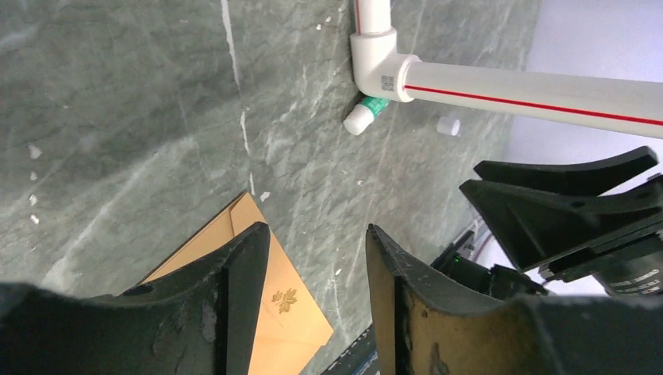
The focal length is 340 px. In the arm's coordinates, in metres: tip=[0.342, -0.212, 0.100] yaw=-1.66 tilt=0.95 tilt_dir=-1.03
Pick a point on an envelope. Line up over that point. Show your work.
Envelope: at (293, 330)
Spot straight below the gripper: (210, 180)
Gap right in the image ≈ 0.064 m
Gap up in the image ≈ -0.169 m
Image right, in the arm's axes = (cos(yaw), sin(yaw)) = (cos(-1.66), sin(-1.66)) = (-0.089, -0.996)
Image up, in the arm's axes = (-sin(yaw), cos(yaw)) = (0.996, -0.089)
Move = gap right · image right + gap up · image up = 0.064 · (-0.089, -0.996) + (-0.169) · (0.996, -0.089) = (-0.174, -0.049) m
New position = tip + move = (0.342, -0.212) + (-0.174, -0.049) = (0.168, -0.261) m
Distance to move = √((-0.174)² + (-0.049)²) = 0.181 m
Lined up already (within 0.02 m)? 0.181 ≥ 0.02, so no
